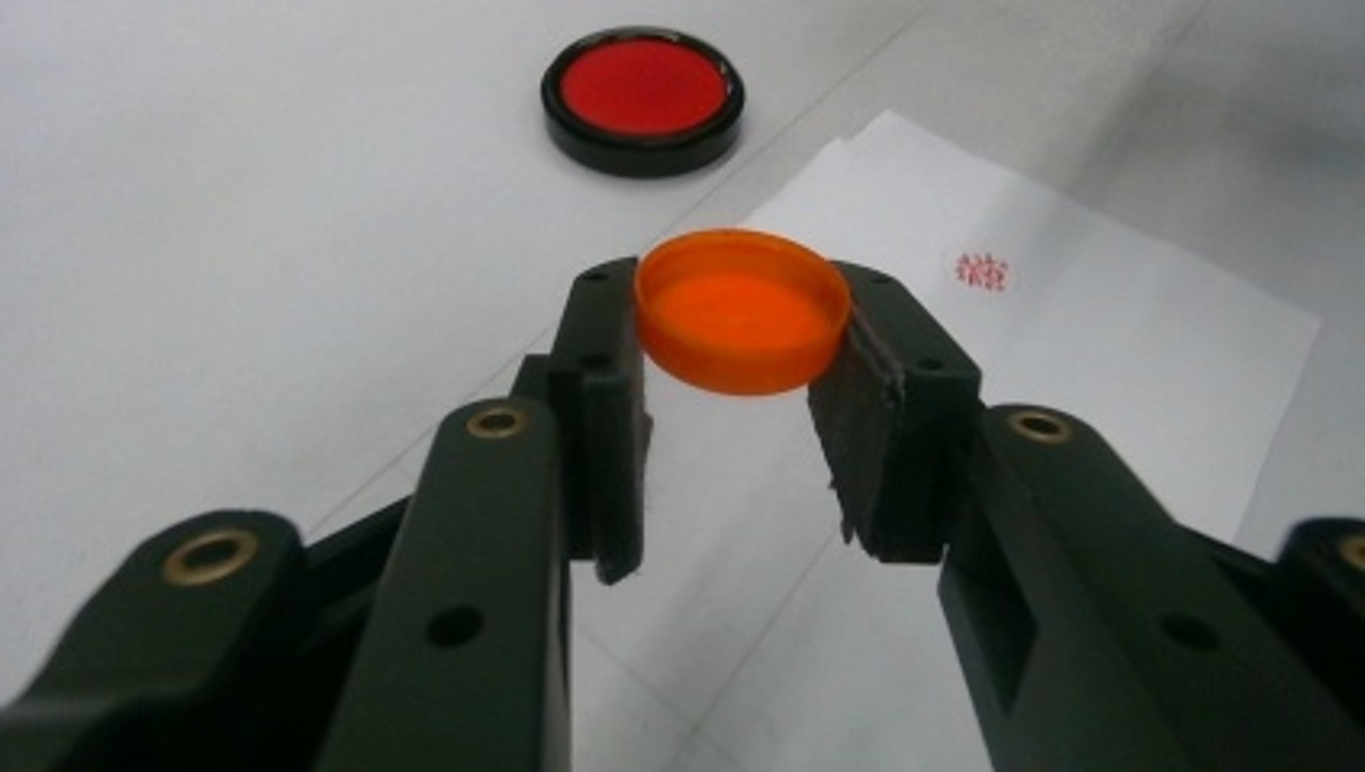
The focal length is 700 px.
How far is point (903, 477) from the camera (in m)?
0.074
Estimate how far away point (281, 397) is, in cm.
17.6
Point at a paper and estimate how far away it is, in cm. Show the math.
Location: (1112, 329)
Edge pixels: (792, 184), (1273, 432)
Size in pixels = sqrt((1273 - 792)^2 + (432 - 184)^2) = 541 px
Actual size: about 15.3 cm
Distance from the camera = focal length * actual size / size in pixels = 700 * 15.3 / 541 = 19.8 cm
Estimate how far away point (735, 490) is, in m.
0.169
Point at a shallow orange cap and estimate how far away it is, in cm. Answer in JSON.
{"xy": [742, 297], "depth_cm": 8.4}
